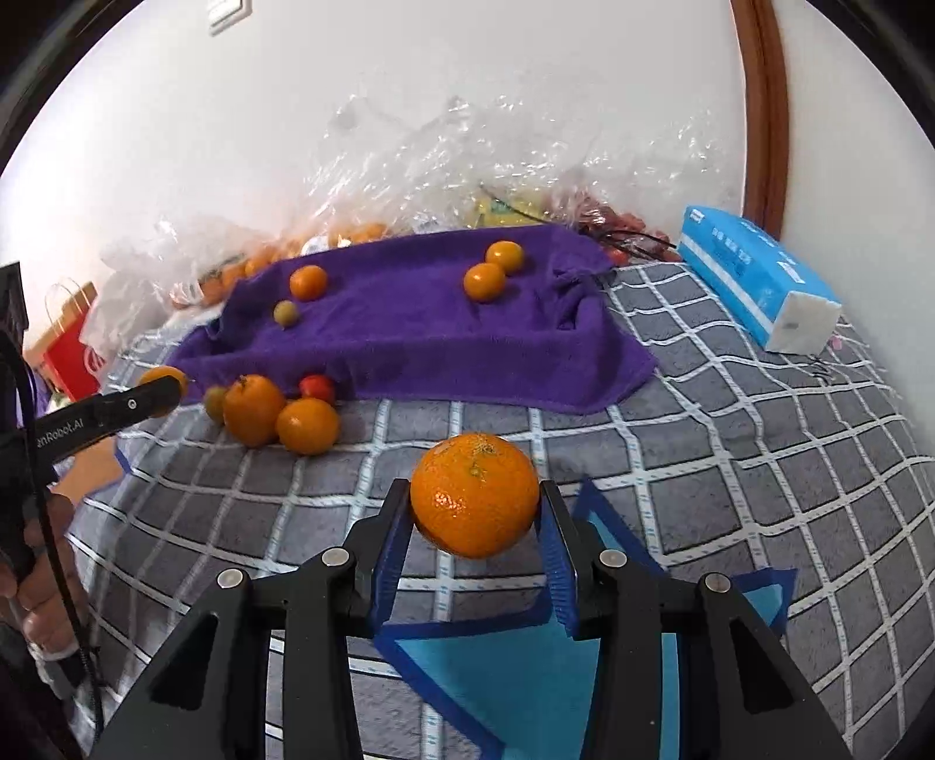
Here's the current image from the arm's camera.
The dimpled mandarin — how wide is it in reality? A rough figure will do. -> Approximately 0.04 m.
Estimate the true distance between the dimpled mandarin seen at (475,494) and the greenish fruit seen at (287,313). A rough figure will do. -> Approximately 0.27 m.
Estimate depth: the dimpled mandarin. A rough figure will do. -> Approximately 0.10 m.
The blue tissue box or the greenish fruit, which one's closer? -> The blue tissue box.
